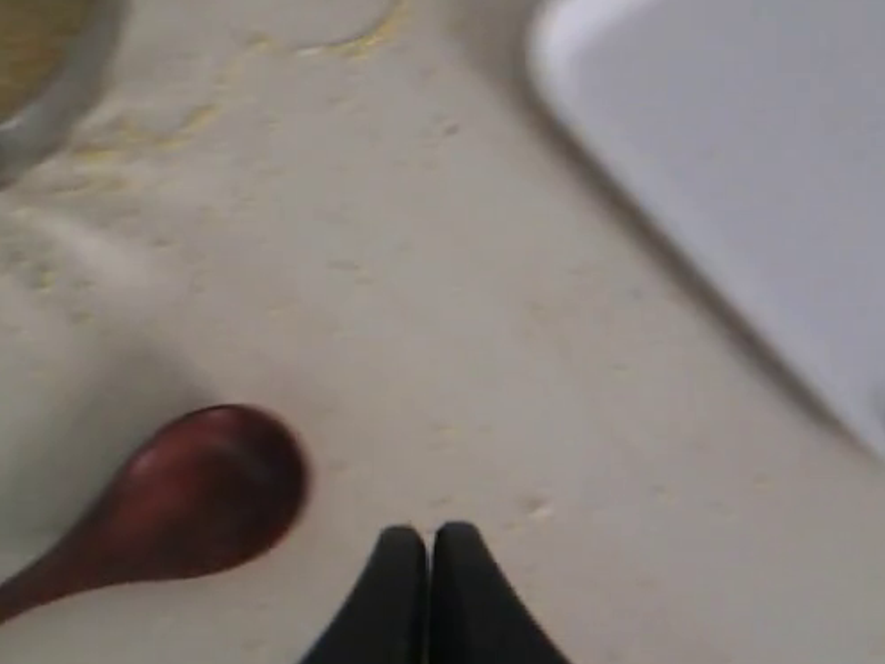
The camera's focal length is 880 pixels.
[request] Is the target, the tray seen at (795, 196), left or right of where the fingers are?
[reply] right
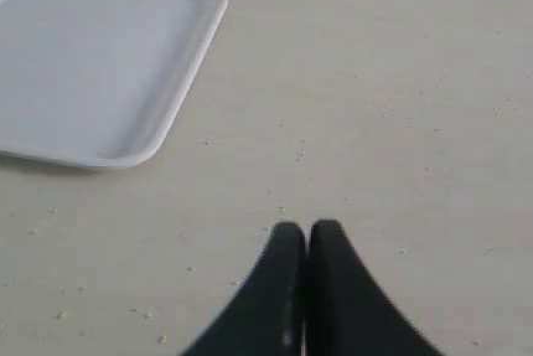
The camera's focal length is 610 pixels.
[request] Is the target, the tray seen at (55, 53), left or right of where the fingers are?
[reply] left
